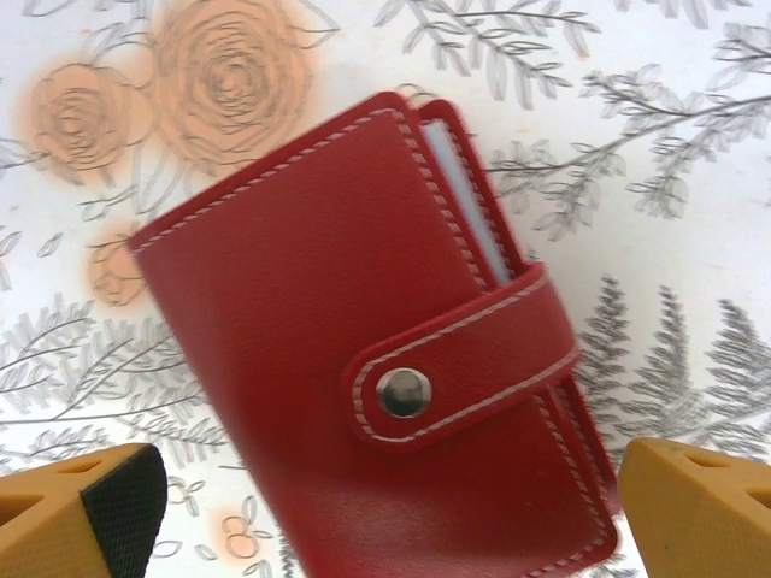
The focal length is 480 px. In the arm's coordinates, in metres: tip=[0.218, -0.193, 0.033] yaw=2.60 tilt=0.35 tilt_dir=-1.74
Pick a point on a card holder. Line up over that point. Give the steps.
Card holder: at (363, 363)
Going straight down, the gripper lands at: (391, 462)
Offset right in the image: about -0.004 m
Offset up in the image: about 0.021 m
Image right, in the arm's axes = (cos(yaw), sin(yaw)) = (cos(2.60), sin(2.60)) = (-0.857, 0.516)
Image up, in the arm's axes = (-sin(yaw), cos(yaw)) = (-0.516, -0.857)
Move = offset right * image right + offset up * image up = -0.004 * (-0.857, 0.516) + 0.021 * (-0.516, -0.857) = (-0.007, -0.020) m
Target = tip + move = (0.218, -0.193) + (-0.007, -0.020) = (0.211, -0.213) m
Length of the move = sqrt((-0.007)^2 + (-0.020)^2) = 0.021 m
Already lined up (within 0.02 m)? 0.021 >= 0.02, so no
